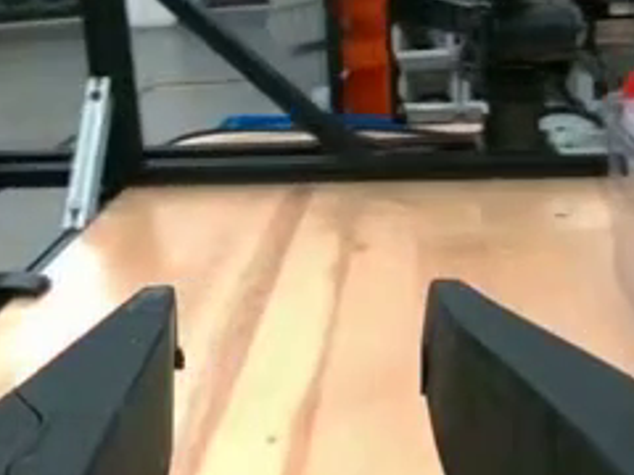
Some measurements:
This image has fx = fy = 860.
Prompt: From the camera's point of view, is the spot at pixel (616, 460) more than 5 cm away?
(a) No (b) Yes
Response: b

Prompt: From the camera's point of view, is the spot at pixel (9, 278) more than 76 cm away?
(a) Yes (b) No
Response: b

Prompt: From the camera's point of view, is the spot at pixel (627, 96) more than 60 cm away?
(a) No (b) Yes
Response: a

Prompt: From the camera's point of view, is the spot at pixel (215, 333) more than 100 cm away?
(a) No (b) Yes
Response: a

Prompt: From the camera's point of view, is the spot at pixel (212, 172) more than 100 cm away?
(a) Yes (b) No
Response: b

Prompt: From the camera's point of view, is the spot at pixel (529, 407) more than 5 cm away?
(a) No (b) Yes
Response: b

